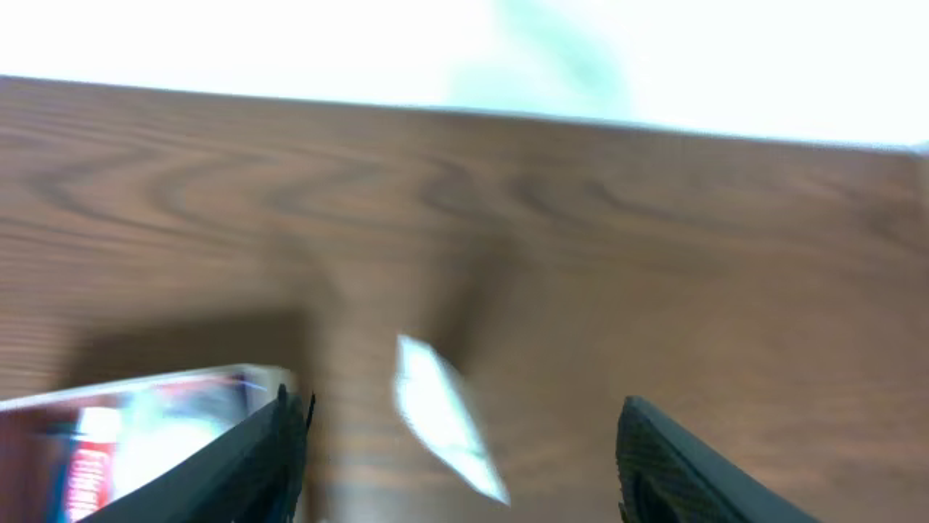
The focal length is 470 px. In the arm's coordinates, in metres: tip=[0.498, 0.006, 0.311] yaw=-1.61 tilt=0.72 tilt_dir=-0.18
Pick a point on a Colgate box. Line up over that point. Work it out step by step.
Colgate box: pixel (95, 438)
Where the gripper would land: (416, 403)
Gap right in the picture ≈ -0.240 m
Gap up in the picture ≈ -0.026 m
Picture right, in the arm's axes = (cos(yaw), sin(yaw)) = (cos(-1.61), sin(-1.61)) = (-0.039, -0.999)
Picture up, in the arm's axes = (-sin(yaw), cos(yaw)) = (0.999, -0.039)
Move = gap right * picture right + gap up * picture up = -0.240 * (-0.039, -0.999) + (-0.026) * (0.999, -0.039) = (-0.017, 0.241) m
Target = tip + move = (0.498, 0.006) + (-0.017, 0.241) = (0.481, 0.247) m
Length of the move = sqrt((-0.017)^2 + 0.241^2) = 0.242 m
Lined up already (within 0.02 m)? 0.242 >= 0.02, so no
